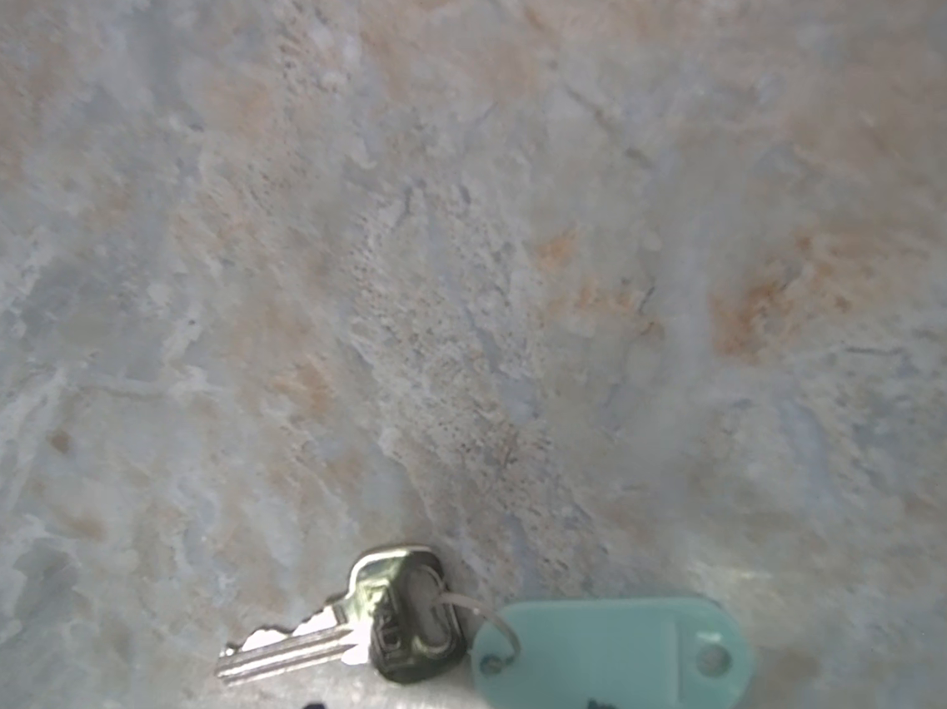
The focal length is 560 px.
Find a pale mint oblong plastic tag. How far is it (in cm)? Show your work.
Location: (659, 657)
Endpoints: (471, 661), (754, 661)
Size in pixels = 754 - 471 = 283 px
Actual size ≈ 5.2 cm
Depth = focal length · actual size / size in pixels = 560 · 5.2 / 283 = 10.3 cm
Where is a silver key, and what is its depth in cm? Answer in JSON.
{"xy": [331, 637], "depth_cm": 11.2}
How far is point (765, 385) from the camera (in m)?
0.096
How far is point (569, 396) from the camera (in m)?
0.101
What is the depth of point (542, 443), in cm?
10.2
